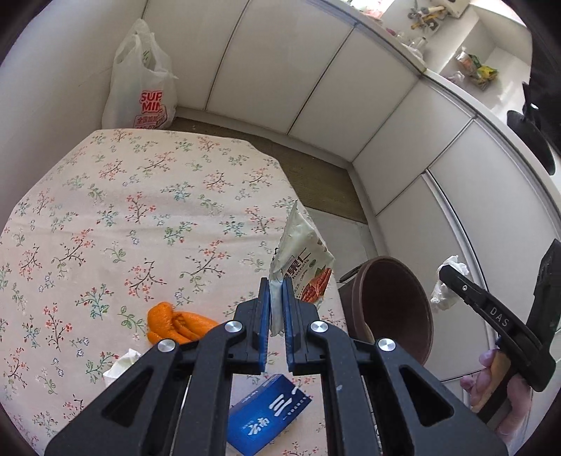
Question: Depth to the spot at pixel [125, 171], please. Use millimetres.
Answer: The spot at pixel [125, 171] sits about 297 millimetres away.

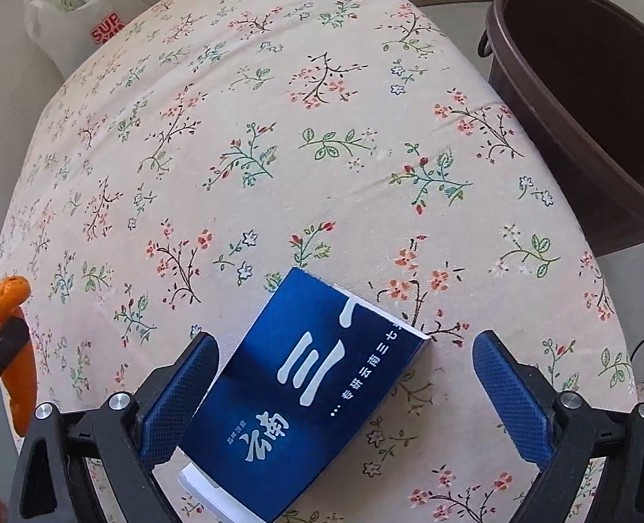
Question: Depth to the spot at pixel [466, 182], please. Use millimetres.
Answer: The spot at pixel [466, 182] sits about 150 millimetres away.

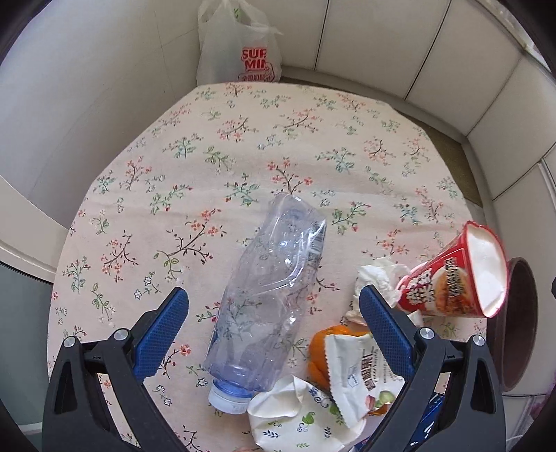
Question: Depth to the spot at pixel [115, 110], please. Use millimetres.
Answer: The spot at pixel [115, 110] sits about 316 millimetres away.

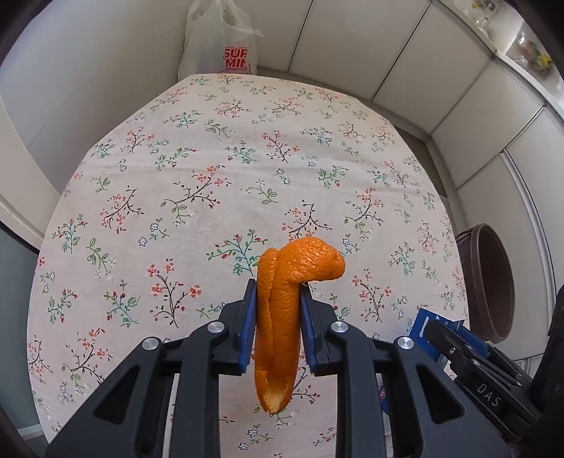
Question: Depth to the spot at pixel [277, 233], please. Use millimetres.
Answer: The spot at pixel [277, 233] sits about 217 millimetres away.

